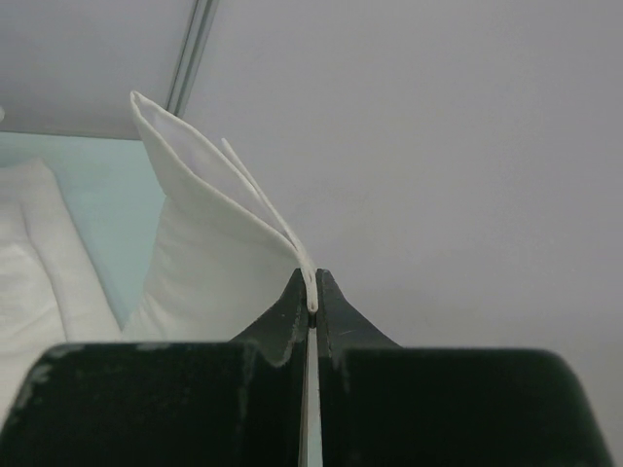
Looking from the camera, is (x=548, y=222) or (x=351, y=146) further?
(x=351, y=146)

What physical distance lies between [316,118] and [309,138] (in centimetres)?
3.0

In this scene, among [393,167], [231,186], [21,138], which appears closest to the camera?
[231,186]

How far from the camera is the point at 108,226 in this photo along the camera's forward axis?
22.73 inches

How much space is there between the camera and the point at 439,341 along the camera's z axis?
40.9 cm

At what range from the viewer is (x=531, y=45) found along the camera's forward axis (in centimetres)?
32.5

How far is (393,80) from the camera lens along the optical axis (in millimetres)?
425

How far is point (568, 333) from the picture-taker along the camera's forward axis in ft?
1.054

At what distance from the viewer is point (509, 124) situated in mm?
342

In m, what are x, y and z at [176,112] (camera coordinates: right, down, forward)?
(-0.293, -0.260, 0.796)

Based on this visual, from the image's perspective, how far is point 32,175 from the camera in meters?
0.566

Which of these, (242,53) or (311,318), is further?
(242,53)

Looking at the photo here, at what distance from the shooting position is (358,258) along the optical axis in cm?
48.0

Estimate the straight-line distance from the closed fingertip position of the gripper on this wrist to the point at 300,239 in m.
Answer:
0.407

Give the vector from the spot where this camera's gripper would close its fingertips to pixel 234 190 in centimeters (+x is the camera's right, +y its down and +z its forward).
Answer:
(-3.5, -3.7, 2.1)

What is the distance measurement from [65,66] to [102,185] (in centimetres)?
21.7

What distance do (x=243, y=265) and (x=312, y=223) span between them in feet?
1.161

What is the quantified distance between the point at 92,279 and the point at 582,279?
552 mm

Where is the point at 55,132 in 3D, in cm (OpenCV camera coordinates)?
(-49.3, -19.6, 71.4)

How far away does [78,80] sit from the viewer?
2.189ft

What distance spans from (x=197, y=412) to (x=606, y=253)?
1.180ft

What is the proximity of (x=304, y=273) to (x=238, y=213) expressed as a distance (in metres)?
0.046

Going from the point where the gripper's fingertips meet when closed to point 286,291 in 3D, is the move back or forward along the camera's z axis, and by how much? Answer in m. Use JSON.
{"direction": "back", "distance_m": 0.030}

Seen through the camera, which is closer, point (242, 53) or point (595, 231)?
point (595, 231)

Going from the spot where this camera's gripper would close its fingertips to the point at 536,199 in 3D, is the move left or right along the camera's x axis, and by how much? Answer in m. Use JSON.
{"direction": "right", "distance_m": 0.195}

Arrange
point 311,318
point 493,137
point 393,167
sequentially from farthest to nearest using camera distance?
point 393,167 → point 493,137 → point 311,318

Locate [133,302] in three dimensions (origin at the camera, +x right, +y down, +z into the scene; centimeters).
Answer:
(-24.7, 8.9, 51.3)
